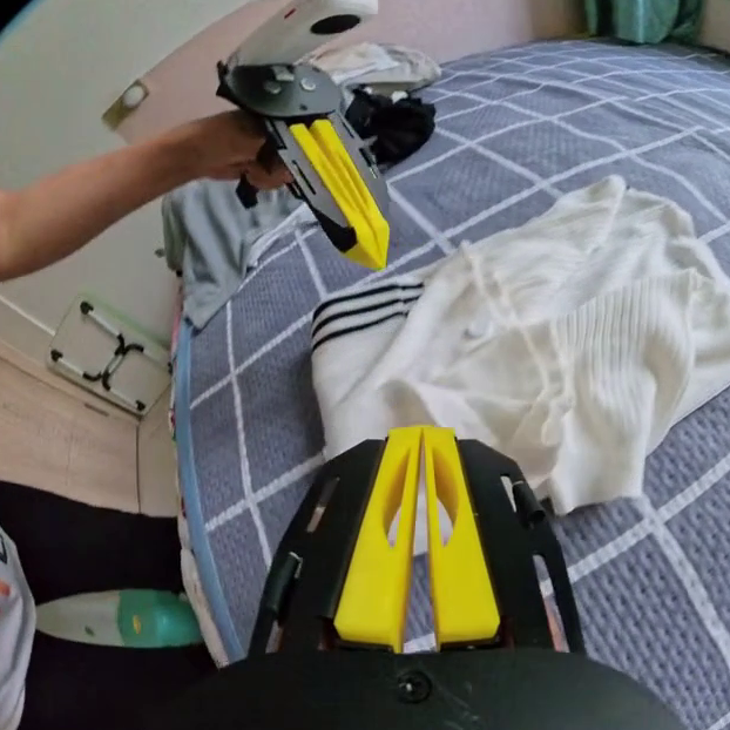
Q: What's the distance from my viewpoint to the spot at pixel column 558, row 345? Measure in centimeters. Reply in plain English.
A: It's 21.1cm away.
Q: What's the distance from my viewpoint to the spot at pixel column 567, row 298? Measure in centimeters. Reply in plain English.
A: It's 24.4cm away.
Q: What's the distance from my viewpoint to the spot at pixel column 589, row 173? Measure in centimeters. Reply in plain English.
A: It's 31.6cm away.
Q: What's the distance from my viewpoint to the spot at pixel column 675, row 519? Measure in centimeters. Reply in plain English.
A: It's 13.2cm away.
Q: What's the distance from my viewpoint to the spot at pixel column 683, row 322? Measure in centimeters. Reply in plain English.
A: It's 16.8cm away.
Q: What's the distance from my viewpoint to the spot at pixel column 211, row 635? Measure in centimeters. Reply in plain English.
A: It's 27.2cm away.
Q: Estimate depth: the spot at pixel column 532, row 636. Measure in centimeters. Reply in plain English.
A: I'd estimate 4.1cm.
